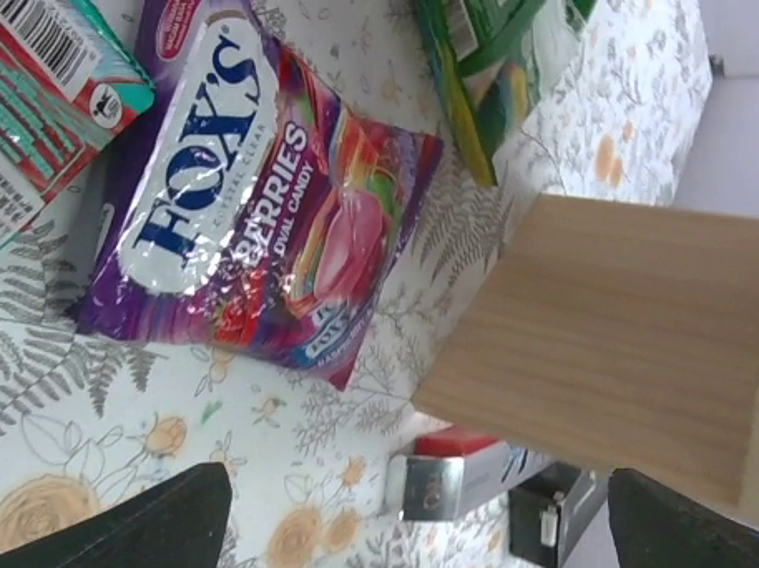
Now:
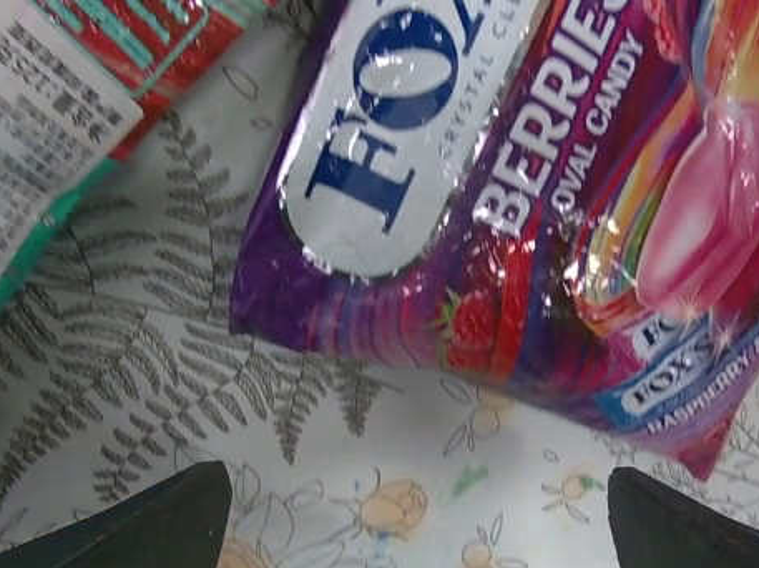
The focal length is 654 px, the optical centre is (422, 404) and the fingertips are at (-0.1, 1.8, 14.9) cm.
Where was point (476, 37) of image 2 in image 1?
[233, 163]
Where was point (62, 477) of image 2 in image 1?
out of view
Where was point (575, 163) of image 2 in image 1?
[284, 228]
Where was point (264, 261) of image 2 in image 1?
[110, 288]
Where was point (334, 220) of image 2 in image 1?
[151, 261]
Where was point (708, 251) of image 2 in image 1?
[346, 268]
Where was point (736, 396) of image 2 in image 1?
[359, 341]
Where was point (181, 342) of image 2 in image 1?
[24, 342]
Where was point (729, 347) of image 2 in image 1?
[356, 316]
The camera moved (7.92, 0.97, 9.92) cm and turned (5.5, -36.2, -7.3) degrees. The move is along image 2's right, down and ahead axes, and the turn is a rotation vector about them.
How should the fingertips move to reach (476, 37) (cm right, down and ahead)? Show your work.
In image 1: (233, 163)
Lens distortion: small
Without the rotation = (233, 163) rotated by (-5.5, 36.2, 7.3) degrees = (689, 232)
Shift in x = 689 − 476 = 213 px
Pixels from centre = 689 − 422 = 267 px
Depth = (focal length × move right − pixels from centre × move ahead) ÷ shift = (654 × 7.92 − 267 × 9.92) ÷ 213 = (5179.68 − 2648.64) ÷ 213 = 2531.04 ÷ 213 = 11.9 cm
Right of the camera = (x − centre x) × depth ÷ focal length = (476 − 422) × 11.9 ÷ 654 = 1.0 cm
Down from the camera = (y − centre y) × depth ÷ focal length = (37 − 404) × 11.9 ÷ 654 = -6.7 cm
From the fingertips = (right, down, depth) − fingertips = (1.0, -6.7, 11.9) − (-0.1, 1.8, 14.9) = (1.1, -8.5, -3.0) cm
Would closing now pinch that exact spot? no
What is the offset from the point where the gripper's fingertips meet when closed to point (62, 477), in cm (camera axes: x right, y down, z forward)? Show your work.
In image 1: out of view, so can't triangulate
Depth ≈ 15.4 cm
Right of the camera = (x − centre x) × depth ÷ focal length = (62 − 422) × 15.4 ÷ 654 = -8.5 cm
Down from the camera = (y − centre y) × depth ÷ focal length = (477 − 404) × 15.4 ÷ 654 = 1.7 cm
From the fingertips = (right, down, depth) − fingertips = (-8.5, 1.7, 15.4) − (-0.1, 1.8, 14.9) = (-8.4, -0.1, 0.5) cm
Would closing now pinch that exact spot? no
